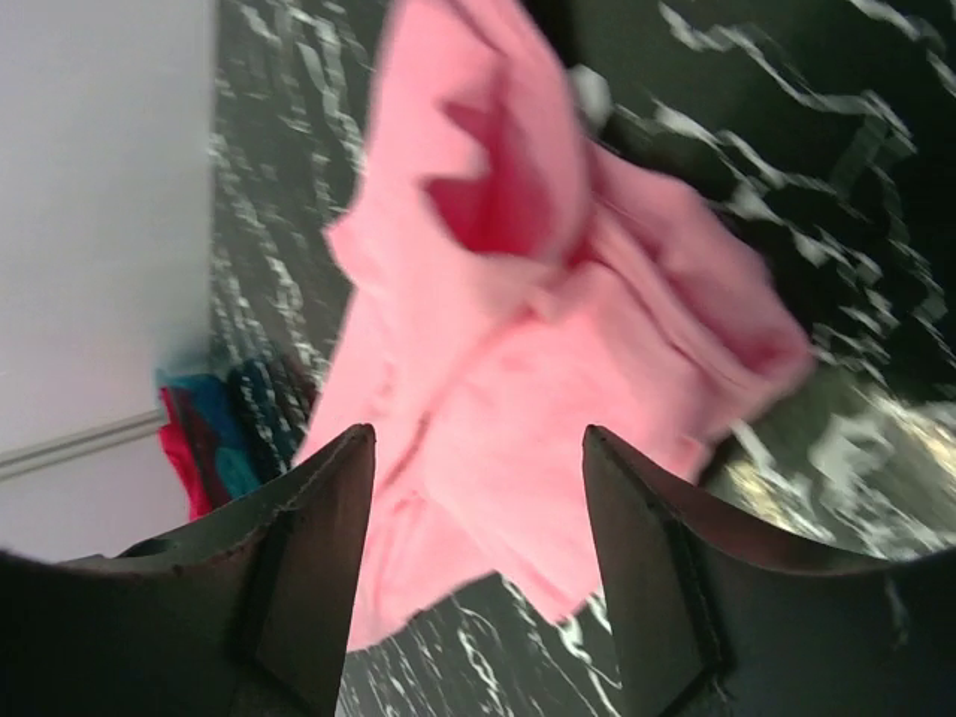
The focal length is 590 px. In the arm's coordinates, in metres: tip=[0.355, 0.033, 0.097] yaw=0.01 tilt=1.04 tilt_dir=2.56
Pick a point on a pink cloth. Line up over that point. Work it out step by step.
Pink cloth: at (548, 290)
Where the gripper would land: (645, 382)
Offset right in the image ~ -0.034 m
Offset up in the image ~ 0.024 m
Image right, in the arm's axes = (cos(yaw), sin(yaw)) = (cos(0.01), sin(0.01)) = (1.000, 0.010)
Image up, in the arm's axes = (-sin(yaw), cos(yaw)) = (-0.010, 1.000)
Move = offset right * image right + offset up * image up = -0.034 * (1.000, 0.010) + 0.024 * (-0.010, 1.000) = (-0.034, 0.024) m
Target = tip + move = (0.355, 0.033) + (-0.034, 0.024) = (0.321, 0.057) m
Length of the move = sqrt((-0.034)**2 + 0.024**2) = 0.042 m
Lined up to begin with (within 0.02 m)? 0.042 >= 0.02, so no
